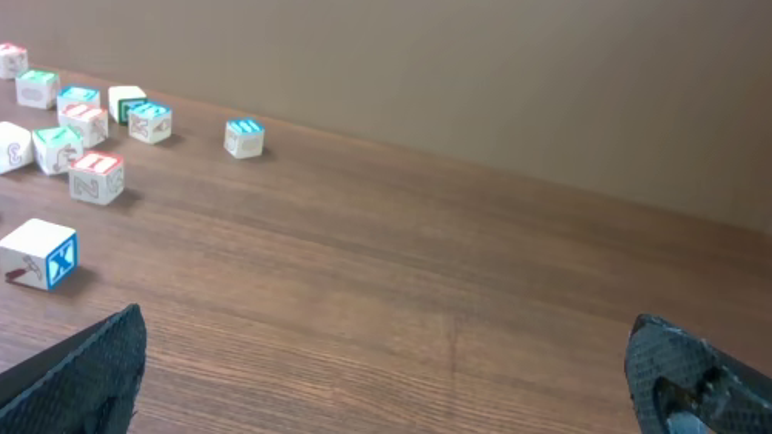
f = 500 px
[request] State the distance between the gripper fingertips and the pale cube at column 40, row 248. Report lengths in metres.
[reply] 0.30
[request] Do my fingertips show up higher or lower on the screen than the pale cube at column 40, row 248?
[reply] lower
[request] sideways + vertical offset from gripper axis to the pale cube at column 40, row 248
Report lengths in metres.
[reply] left by 0.21, down by 0.11
